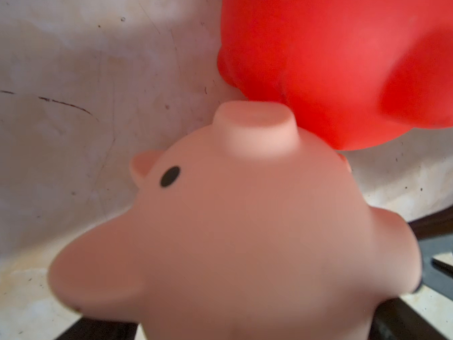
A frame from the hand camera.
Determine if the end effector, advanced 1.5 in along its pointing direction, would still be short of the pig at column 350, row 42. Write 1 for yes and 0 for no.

0

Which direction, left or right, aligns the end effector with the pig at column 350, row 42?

right

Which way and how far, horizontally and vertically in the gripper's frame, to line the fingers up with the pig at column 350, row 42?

right: 1.2 in, then up: 3.4 in

